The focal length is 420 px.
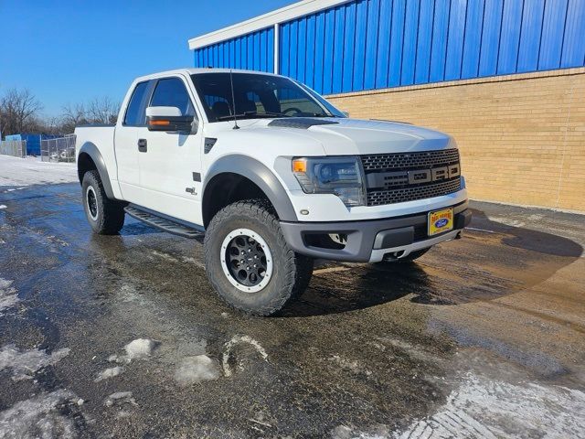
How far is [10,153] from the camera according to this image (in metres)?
39.2

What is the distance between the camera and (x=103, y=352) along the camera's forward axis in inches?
107

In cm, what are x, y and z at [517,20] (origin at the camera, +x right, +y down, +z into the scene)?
(453, -400, 846)

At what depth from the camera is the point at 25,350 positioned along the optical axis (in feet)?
8.93

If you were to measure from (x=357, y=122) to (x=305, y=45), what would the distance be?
32.5ft

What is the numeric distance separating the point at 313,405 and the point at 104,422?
40.9 inches

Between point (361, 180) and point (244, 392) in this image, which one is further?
point (361, 180)

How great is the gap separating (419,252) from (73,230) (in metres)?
4.95

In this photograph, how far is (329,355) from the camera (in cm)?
273

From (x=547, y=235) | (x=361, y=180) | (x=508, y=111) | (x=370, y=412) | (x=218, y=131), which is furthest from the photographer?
(x=508, y=111)

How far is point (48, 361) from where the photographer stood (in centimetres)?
260

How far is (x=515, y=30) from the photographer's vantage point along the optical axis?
8.52 m

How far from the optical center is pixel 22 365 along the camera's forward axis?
8.36ft

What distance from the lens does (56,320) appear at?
3186mm

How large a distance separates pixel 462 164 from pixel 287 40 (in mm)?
6810

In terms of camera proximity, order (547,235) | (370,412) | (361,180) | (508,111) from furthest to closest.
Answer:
(508,111) > (547,235) > (361,180) > (370,412)

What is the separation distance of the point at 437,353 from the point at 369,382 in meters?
0.62

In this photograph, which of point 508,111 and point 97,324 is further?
point 508,111

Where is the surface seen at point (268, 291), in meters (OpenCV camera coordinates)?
(-0.18, 0.53, 3.12)

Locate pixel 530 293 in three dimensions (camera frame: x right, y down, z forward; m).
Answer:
(2.23, 0.69, 3.94)

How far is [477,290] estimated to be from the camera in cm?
398

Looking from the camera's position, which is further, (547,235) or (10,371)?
(547,235)

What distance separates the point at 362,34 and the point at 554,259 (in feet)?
26.7
